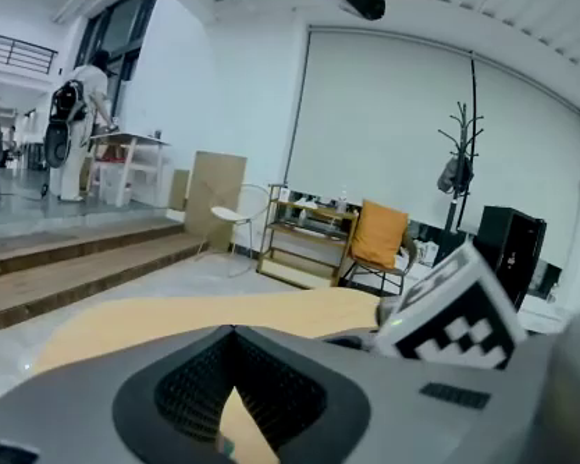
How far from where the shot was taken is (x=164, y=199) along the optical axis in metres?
2.078

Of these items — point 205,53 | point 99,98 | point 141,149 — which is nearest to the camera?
point 99,98

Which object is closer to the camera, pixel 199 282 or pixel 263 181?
pixel 199 282

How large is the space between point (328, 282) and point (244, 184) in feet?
3.870

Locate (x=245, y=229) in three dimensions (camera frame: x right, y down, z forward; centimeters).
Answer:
(-43.9, -2.7, 206.5)

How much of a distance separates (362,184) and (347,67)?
117.2 cm

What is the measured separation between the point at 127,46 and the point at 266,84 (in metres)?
3.124

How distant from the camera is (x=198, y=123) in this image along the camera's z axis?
6.434 feet

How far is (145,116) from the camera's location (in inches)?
81.37

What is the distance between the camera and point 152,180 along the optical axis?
77.49 inches

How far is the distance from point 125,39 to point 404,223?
16.958ft

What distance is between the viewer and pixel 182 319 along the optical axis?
15.35 inches

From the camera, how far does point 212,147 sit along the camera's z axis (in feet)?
6.499

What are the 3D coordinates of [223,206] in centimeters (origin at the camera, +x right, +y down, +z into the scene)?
(-66.6, -25.5, 203.1)

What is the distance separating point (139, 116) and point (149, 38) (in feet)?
4.191

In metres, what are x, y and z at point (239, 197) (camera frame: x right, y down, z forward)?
(-0.487, -0.347, 2.018)

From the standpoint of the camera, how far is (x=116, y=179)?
1.577 meters

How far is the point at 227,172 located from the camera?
6.506 feet

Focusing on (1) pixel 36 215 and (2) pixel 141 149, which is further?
(2) pixel 141 149

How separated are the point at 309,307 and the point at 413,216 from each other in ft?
5.728

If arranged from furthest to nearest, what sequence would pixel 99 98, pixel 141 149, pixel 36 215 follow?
pixel 141 149 > pixel 99 98 > pixel 36 215

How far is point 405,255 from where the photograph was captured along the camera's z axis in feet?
6.424

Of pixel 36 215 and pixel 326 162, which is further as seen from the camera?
pixel 326 162
